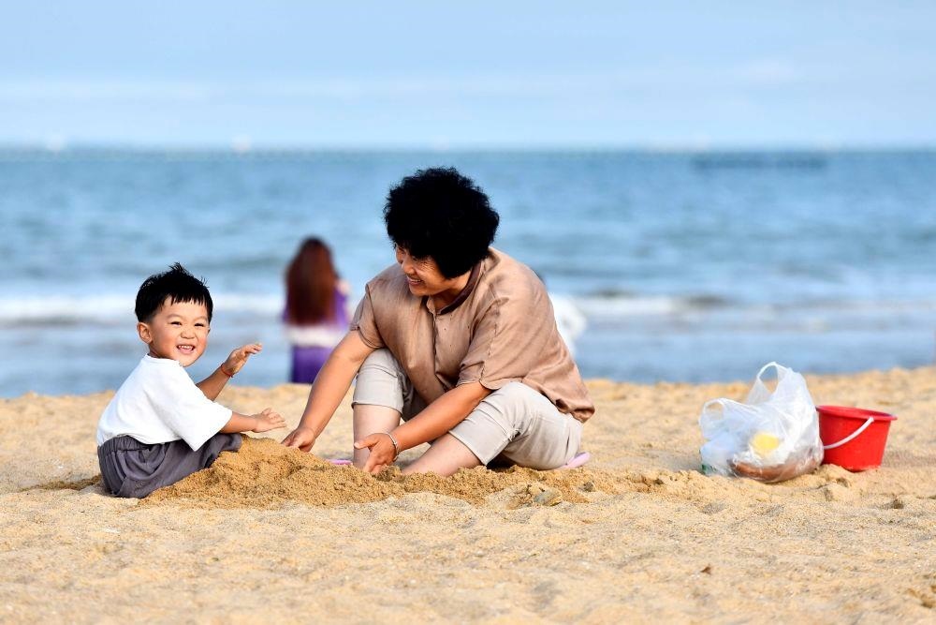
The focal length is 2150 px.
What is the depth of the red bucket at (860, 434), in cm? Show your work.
Endpoints: (818, 418), (895, 418)
Physical size ≈ 34.0 cm
Size in pixels = 895 - 818 = 77 px
Depth = focal length · physical size / size in pixels = 2150 · 34.0 / 77 = 949.4 cm
